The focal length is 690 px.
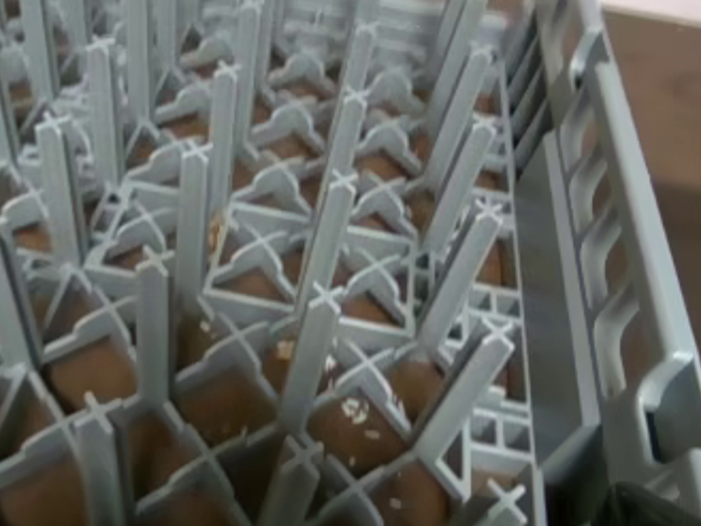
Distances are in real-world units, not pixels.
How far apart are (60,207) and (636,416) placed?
0.707ft

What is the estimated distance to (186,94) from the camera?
1.236 feet

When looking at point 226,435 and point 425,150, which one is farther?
point 425,150

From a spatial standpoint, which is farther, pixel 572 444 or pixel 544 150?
pixel 544 150

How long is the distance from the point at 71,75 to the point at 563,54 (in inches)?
10.39

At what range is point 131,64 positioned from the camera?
342 millimetres

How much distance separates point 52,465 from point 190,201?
0.110 m

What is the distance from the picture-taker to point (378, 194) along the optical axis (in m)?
0.348

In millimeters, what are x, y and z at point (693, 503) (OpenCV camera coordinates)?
(88, 63, 190)

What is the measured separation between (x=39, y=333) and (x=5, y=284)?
0.060m

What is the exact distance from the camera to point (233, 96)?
0.281m

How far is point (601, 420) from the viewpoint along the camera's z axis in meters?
0.244

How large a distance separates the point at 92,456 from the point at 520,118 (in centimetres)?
31.8

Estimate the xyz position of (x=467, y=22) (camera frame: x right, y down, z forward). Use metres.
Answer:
(0.061, -0.128, 0.377)

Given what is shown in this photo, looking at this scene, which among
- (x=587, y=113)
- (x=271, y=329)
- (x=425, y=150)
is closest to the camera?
(x=271, y=329)

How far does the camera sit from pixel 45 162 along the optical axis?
244mm

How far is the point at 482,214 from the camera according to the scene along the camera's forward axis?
0.809 ft

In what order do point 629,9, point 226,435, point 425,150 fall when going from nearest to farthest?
1. point 226,435
2. point 425,150
3. point 629,9

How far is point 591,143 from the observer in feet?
1.062

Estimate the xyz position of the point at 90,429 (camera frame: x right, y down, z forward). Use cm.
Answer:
(-6.6, 4.2, 16.9)

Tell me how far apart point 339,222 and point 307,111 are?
15.9 cm

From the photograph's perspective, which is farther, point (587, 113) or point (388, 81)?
point (388, 81)

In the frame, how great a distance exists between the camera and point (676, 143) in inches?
18.83
